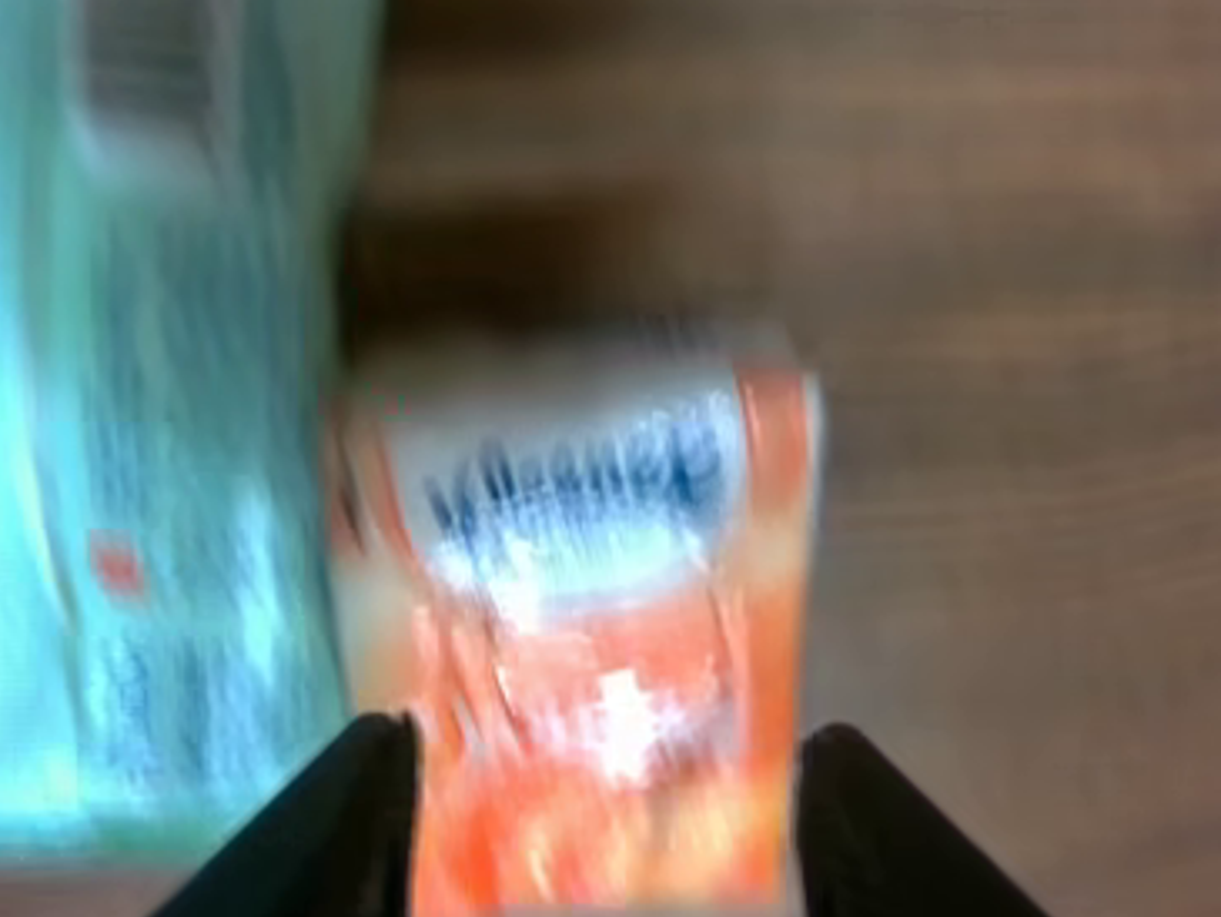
Prompt: Jaw opening for the orange packet at <577, 483>? I need it in cm.
Response: Roughly 4.7cm.

Prompt: Can you tell how far the orange packet at <577, 483> is from the camera? I need it in cm.
Response: That's 10.5cm.

